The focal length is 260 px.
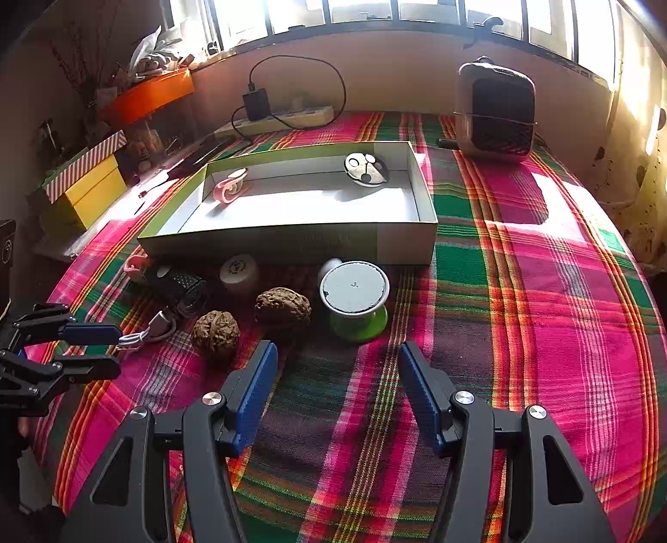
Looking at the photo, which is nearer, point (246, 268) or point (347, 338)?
point (347, 338)

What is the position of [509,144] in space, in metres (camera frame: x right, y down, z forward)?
(0.226, -0.167, 0.255)

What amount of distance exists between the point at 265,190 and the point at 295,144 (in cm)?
14.9

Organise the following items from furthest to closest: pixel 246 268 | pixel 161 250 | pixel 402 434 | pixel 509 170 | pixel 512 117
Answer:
1. pixel 509 170
2. pixel 512 117
3. pixel 161 250
4. pixel 246 268
5. pixel 402 434

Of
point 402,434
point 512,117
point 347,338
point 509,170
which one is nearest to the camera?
point 402,434

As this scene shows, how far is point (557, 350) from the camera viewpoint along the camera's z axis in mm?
112

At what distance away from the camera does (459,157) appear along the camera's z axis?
29.6 centimetres

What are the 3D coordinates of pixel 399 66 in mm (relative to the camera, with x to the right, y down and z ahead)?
(134, -424, 411)

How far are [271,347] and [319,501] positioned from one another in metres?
0.076

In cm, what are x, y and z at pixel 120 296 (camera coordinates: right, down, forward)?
(-20.8, 2.3, 19.5)

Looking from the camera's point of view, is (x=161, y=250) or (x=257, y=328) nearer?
(x=257, y=328)

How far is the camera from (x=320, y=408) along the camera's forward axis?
0.118m

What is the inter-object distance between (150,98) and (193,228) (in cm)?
44.1

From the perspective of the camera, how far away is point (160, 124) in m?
0.461

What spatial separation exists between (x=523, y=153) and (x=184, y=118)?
0.738 m

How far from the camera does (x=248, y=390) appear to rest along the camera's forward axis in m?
0.082

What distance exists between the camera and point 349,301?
0.124 metres

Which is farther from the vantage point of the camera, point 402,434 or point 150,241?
point 150,241

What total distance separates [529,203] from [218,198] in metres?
0.335

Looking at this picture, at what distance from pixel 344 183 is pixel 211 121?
1.893 ft

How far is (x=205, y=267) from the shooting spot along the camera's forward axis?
198mm

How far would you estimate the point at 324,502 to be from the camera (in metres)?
0.084

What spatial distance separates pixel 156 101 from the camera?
15.54 inches
